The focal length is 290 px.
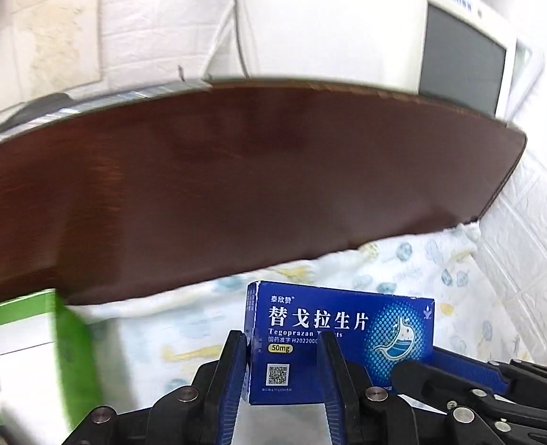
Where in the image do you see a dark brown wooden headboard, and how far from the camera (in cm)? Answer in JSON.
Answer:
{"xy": [211, 185], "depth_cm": 16.2}

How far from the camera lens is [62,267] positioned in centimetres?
15.4

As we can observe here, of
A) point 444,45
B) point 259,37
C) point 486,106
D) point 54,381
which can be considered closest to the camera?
point 54,381

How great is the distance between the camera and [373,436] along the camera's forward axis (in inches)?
2.22

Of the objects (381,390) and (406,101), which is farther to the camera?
(406,101)

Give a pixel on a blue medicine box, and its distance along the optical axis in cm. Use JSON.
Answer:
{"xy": [353, 341], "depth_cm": 12.9}

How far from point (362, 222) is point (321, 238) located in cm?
4.0

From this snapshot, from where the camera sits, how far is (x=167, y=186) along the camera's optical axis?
0.150 meters

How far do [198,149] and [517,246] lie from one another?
420 millimetres

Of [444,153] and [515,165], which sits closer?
[444,153]

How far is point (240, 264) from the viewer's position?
8.91 inches

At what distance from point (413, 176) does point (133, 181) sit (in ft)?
0.684

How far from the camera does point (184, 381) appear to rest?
0.181 metres

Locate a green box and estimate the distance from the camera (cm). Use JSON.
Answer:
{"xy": [68, 348], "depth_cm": 13.6}

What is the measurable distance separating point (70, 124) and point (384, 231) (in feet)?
0.882

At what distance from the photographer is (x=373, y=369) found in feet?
0.417

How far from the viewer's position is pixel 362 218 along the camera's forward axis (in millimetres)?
243

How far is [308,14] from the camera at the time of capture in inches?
10.64

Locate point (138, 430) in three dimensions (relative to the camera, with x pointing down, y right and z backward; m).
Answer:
(0.054, -0.038, -0.058)

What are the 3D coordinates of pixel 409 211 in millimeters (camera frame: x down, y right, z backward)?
(-14, 133, -266)
